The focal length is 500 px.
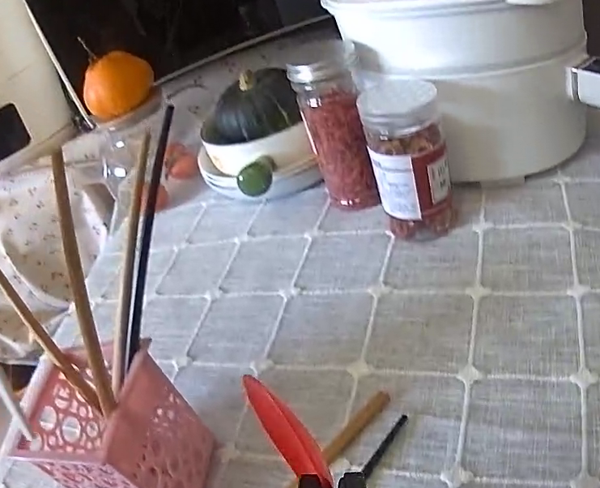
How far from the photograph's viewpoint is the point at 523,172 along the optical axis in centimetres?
39.8

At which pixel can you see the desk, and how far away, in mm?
(534, 358), 278 mm

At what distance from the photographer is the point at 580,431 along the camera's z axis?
229 millimetres

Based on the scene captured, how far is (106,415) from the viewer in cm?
22.0

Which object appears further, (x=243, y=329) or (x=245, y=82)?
(x=245, y=82)

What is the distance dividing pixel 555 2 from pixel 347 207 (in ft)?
0.834

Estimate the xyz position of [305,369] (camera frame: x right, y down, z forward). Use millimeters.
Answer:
(4, 85, 331)

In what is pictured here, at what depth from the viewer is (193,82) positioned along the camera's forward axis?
0.611 meters

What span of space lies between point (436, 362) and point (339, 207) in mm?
198

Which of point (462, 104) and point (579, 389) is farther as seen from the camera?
point (462, 104)

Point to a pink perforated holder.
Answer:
[137,440]

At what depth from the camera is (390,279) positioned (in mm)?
370

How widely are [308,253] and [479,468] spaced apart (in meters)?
0.237

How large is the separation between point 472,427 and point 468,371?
0.040 metres

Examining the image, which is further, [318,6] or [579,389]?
[318,6]

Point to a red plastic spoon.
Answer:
(287,424)

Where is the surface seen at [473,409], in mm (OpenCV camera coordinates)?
(101, 94, 266)

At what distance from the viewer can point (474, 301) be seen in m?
0.327

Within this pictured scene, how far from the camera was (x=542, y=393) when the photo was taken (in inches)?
10.12

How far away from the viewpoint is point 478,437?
0.250 m
